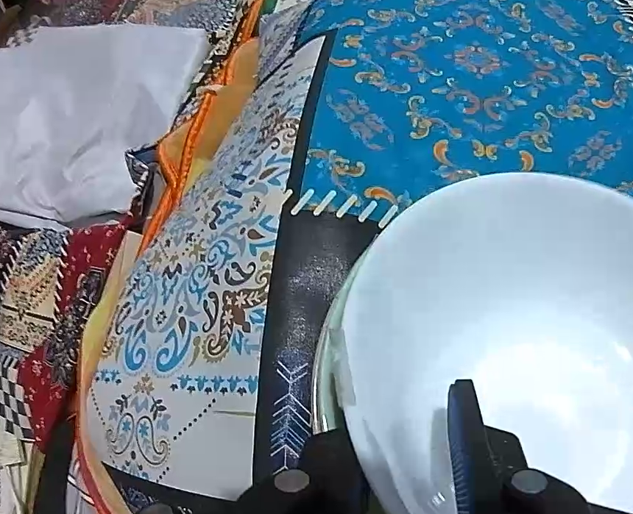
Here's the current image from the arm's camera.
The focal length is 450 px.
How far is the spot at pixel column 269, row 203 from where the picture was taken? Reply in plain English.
Looks like 8.2 inches.
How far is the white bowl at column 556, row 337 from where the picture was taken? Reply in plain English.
Looks like 5.2 inches.
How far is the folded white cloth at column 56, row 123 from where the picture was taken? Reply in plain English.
Looks like 19.2 inches.
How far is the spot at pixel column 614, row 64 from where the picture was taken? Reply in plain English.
Looks like 9.3 inches.
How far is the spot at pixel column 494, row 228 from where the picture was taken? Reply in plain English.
Looks like 5.0 inches.
